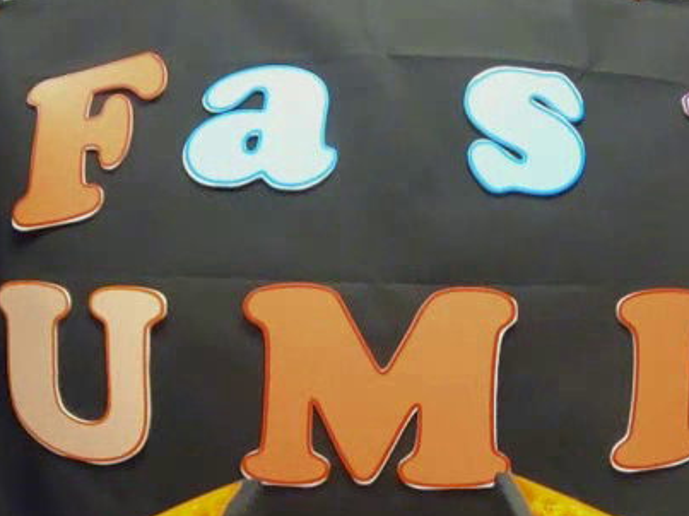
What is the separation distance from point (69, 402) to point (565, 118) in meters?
0.886

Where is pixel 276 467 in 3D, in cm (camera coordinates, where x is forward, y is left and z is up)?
(66.3, 9.2, -31.1)

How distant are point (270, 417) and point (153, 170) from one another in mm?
453

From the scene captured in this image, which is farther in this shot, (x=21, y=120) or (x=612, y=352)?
(x=21, y=120)

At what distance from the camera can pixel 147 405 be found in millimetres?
708

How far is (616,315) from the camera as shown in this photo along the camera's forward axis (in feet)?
2.093

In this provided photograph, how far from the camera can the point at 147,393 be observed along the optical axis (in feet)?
2.334

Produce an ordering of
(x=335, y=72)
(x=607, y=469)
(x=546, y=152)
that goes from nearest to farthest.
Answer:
(x=607, y=469) < (x=546, y=152) < (x=335, y=72)

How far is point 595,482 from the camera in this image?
0.593 m

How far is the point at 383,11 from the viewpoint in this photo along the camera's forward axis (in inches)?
34.11

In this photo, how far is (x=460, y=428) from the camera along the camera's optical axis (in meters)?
0.638

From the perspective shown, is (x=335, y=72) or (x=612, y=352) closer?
(x=612, y=352)

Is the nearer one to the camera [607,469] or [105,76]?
[607,469]

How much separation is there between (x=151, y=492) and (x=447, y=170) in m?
0.675

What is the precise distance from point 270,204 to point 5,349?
1.755ft

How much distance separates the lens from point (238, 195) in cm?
77.0

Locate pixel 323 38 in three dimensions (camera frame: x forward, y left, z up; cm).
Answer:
(85.9, 3.8, 42.3)

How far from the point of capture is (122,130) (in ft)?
2.682

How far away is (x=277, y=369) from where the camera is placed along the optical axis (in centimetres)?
68.9

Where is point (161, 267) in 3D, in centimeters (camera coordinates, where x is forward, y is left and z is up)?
(74.9, 26.2, -1.5)

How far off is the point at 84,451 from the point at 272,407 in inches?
12.65

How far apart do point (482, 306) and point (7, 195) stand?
800 mm

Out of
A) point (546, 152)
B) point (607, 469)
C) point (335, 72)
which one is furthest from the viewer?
point (335, 72)
